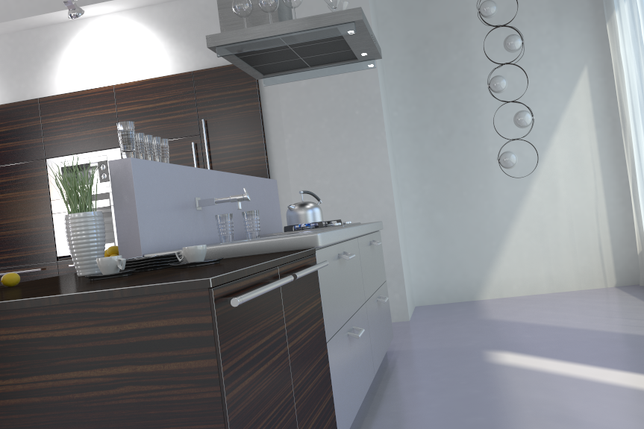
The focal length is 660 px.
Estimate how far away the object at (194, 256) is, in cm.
219.7
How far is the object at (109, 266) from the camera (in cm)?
211.1
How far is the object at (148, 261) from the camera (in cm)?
237.3
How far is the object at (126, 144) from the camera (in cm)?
274.4
